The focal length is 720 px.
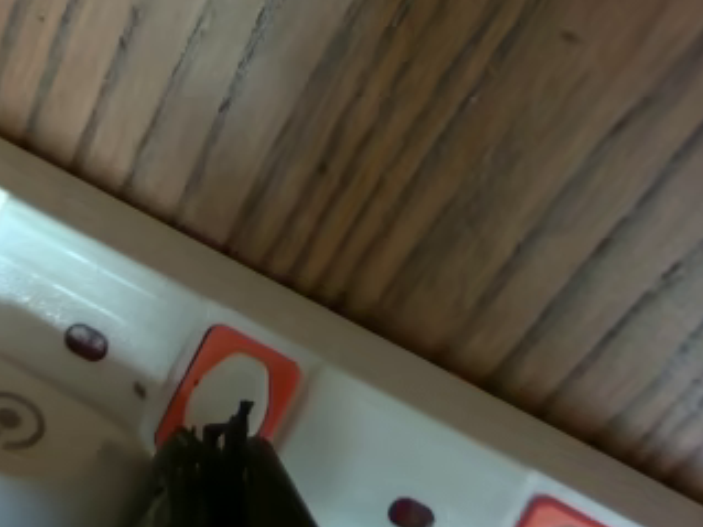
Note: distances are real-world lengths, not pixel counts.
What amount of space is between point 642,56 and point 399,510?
76mm

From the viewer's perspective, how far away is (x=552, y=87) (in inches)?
4.40

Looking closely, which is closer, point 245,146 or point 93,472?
point 93,472

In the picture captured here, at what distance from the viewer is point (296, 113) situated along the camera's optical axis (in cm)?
11.5

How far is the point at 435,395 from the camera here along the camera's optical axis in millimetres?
117

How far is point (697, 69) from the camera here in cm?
11.0

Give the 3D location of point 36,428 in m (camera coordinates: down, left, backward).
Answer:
(0.021, 0.039, -0.086)

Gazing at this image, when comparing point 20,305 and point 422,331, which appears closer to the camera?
point 20,305

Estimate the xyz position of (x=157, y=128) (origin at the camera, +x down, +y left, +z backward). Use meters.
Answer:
(-0.023, 0.033, -0.117)

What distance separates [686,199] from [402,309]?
0.152ft

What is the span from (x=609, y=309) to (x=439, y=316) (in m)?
0.027

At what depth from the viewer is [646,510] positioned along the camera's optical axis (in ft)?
0.397

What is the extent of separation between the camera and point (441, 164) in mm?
117

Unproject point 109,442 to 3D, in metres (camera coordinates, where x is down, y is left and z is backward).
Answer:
(0.023, 0.032, -0.091)

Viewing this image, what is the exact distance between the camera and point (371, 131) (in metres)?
0.115

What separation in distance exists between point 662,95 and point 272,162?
2.33 inches

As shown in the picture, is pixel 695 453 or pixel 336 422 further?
pixel 695 453

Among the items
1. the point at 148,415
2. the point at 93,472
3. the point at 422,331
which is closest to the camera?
the point at 93,472

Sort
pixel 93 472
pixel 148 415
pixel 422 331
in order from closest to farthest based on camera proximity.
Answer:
pixel 93 472
pixel 148 415
pixel 422 331

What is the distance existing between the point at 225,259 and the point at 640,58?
0.070 metres

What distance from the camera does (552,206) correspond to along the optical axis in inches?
4.67

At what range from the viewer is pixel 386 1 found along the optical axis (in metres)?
0.108
